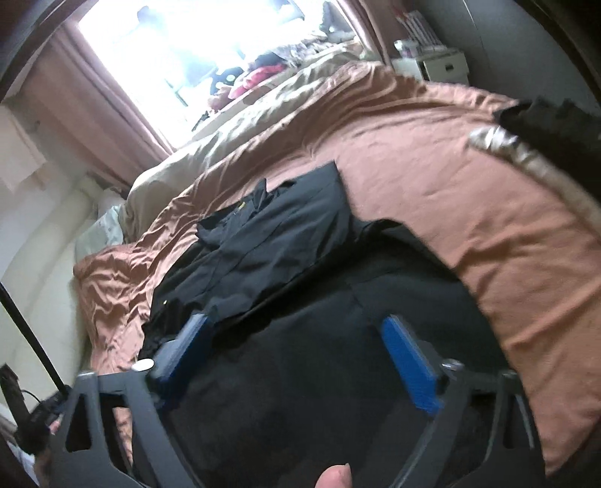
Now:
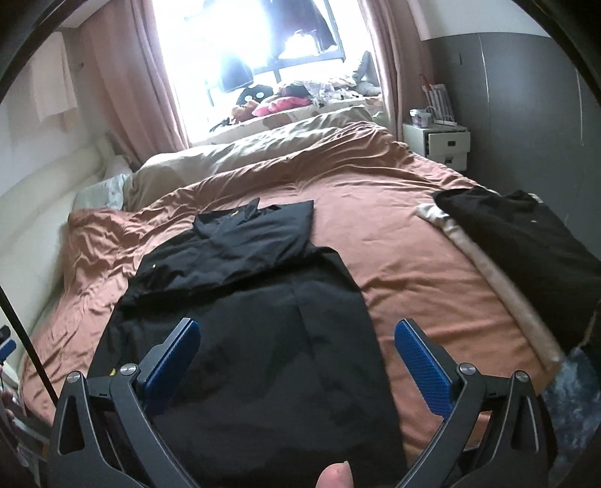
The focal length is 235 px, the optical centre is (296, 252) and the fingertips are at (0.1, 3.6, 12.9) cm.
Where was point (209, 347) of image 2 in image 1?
[259, 416]
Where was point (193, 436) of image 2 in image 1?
out of view
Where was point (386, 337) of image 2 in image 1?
[510, 340]
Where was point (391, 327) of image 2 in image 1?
[512, 323]
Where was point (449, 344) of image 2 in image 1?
[576, 322]
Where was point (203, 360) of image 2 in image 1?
[257, 434]
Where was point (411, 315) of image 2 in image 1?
[530, 295]
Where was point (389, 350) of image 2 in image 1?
[518, 359]
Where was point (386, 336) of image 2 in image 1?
[509, 338]
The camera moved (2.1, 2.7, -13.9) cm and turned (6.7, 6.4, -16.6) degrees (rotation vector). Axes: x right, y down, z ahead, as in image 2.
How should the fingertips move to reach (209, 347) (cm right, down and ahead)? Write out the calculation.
In image 1: (259, 416)
Lens distortion: too large to triangulate
Estimated depth ≈ 29.2 cm
Right of the camera ≈ -12.1 cm
Down from the camera ≈ 13.3 cm
From the fingertips = (right, down, depth) − fingertips = (-12.1, 13.3, 29.2) − (0.1, 3.6, 12.9) = (-12.2, 9.7, 16.3) cm
If I closed now, would that point be between the fingertips? no
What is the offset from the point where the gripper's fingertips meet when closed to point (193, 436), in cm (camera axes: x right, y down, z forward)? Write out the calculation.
In image 1: out of view, so can't triangulate
Estimated depth ≈ 17.5 cm
Right of the camera ≈ -11.1 cm
Down from the camera ≈ 19.8 cm
From the fingertips = (right, down, depth) − fingertips = (-11.1, 19.8, 17.5) − (0.1, 3.6, 12.9) = (-11.2, 16.2, 4.6) cm
If I closed now, would that point be between the fingertips? no
